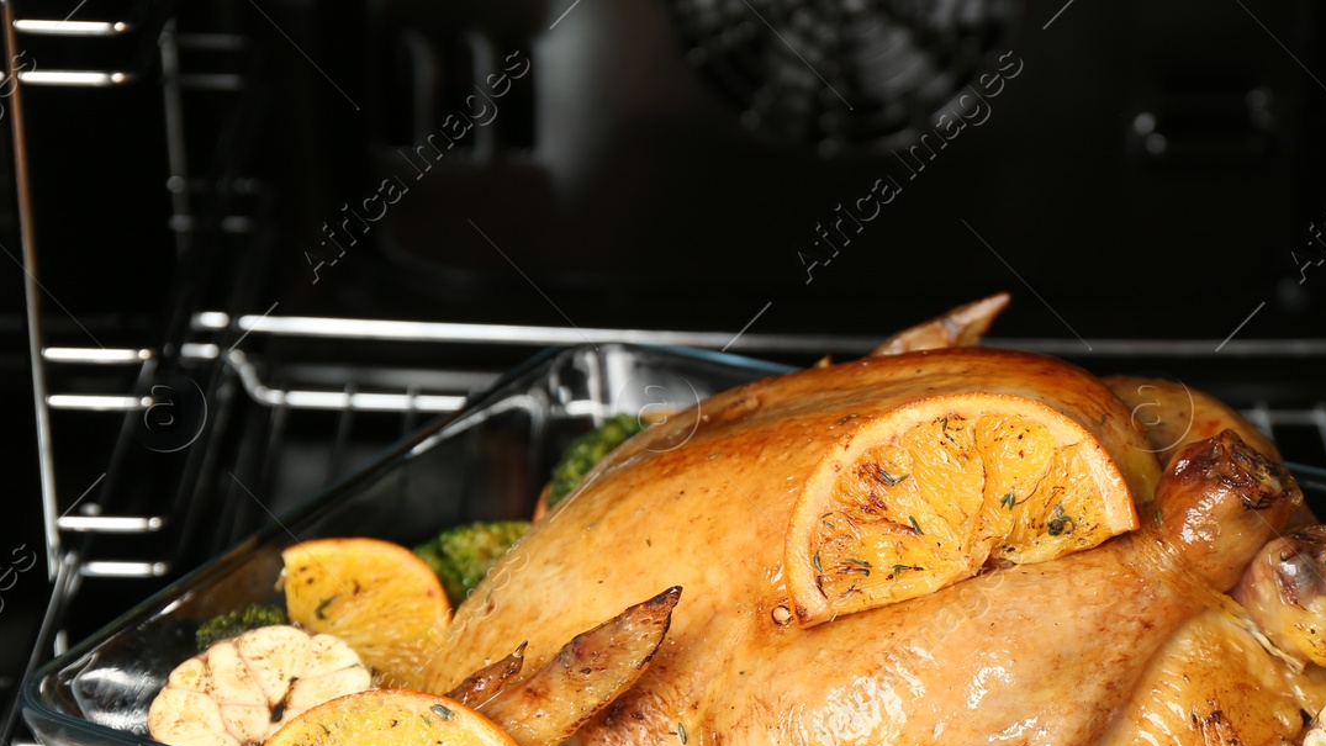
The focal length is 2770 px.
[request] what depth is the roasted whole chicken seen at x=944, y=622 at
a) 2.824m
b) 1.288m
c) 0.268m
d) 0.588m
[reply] d) 0.588m
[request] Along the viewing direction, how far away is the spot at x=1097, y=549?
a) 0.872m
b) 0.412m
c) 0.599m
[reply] c) 0.599m
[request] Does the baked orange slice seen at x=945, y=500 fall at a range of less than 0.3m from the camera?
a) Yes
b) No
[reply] b) No
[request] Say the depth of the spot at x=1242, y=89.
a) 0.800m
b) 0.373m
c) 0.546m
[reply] a) 0.800m
